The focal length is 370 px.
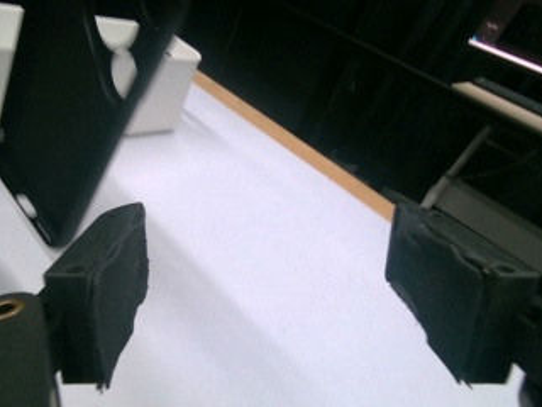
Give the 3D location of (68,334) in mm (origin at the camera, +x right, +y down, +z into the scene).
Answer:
(-36, 24, 62)

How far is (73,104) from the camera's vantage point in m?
0.152

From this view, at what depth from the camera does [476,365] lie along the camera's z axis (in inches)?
2.88

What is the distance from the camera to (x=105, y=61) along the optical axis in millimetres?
144

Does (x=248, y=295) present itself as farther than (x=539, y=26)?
No

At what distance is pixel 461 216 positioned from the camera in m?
1.679

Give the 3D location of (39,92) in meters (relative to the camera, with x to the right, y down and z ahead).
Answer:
(-0.111, -0.053, 0.166)

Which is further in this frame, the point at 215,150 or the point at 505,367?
the point at 215,150

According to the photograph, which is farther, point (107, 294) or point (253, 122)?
point (253, 122)

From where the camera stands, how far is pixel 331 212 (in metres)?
0.434

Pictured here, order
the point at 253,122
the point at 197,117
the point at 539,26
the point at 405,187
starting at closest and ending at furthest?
the point at 197,117 → the point at 253,122 → the point at 539,26 → the point at 405,187

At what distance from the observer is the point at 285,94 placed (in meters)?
1.609

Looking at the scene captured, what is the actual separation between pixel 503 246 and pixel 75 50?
181.5 cm

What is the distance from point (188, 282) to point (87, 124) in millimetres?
155

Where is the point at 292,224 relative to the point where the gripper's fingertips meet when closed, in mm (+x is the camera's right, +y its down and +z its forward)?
(23, 15, 272)

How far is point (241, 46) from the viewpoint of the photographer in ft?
5.005

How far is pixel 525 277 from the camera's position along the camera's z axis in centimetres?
6.8

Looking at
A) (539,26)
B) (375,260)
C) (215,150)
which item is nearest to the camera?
(375,260)

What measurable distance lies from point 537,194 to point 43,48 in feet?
6.354

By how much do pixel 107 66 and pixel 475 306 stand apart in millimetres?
146

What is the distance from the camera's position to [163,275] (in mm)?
266

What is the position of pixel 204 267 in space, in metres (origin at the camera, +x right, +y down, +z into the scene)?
(-0.054, 0.051, 0.290)

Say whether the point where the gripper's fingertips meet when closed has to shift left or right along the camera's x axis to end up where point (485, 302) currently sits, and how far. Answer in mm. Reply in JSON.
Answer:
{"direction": "right", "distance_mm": 40}

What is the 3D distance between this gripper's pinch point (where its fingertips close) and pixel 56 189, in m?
0.114

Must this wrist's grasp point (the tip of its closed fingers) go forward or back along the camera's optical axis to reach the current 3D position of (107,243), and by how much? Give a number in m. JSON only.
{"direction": "back", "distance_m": 0.040}

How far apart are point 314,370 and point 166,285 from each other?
118mm

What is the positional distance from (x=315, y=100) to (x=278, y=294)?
1.401m
